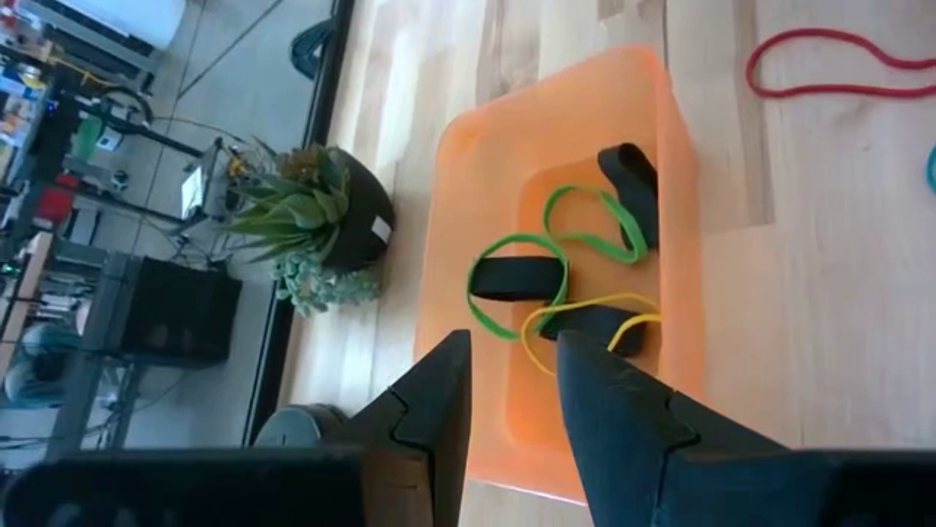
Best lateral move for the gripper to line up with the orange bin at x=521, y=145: right.
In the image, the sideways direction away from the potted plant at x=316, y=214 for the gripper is right.
